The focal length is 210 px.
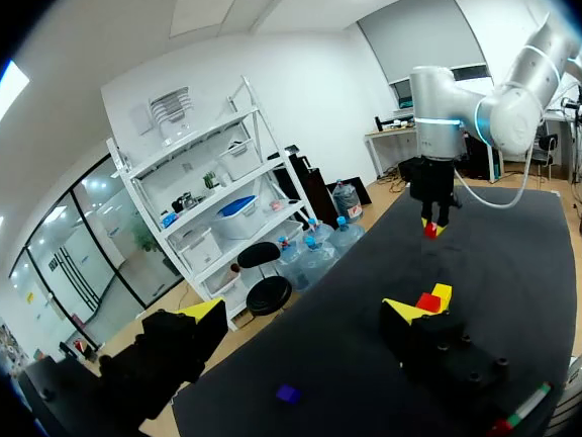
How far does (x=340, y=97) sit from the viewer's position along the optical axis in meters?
2.347

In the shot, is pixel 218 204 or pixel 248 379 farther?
pixel 218 204

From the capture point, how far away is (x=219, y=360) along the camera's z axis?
1332 millimetres

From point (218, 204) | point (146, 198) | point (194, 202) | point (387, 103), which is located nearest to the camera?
point (194, 202)

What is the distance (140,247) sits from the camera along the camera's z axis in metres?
2.568

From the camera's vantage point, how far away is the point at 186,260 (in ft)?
4.607

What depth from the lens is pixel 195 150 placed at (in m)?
1.712

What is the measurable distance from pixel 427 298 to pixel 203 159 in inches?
76.08

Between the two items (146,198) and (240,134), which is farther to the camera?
(240,134)

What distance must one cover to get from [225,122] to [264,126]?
69.1 centimetres

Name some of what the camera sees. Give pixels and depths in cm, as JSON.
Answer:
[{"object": "purple cube", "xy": [289, 391], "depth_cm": 28.9}]

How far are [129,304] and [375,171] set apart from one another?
14.044 ft

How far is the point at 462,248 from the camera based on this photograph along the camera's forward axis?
1.338 ft

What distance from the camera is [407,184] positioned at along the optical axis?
2.387 meters

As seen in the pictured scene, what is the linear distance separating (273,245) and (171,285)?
2.560m

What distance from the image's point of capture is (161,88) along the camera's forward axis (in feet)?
4.634

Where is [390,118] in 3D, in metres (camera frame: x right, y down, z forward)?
(1.536, -1.578, 2.815)

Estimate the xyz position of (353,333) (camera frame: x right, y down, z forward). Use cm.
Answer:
(12.7, 23.8, 38.2)
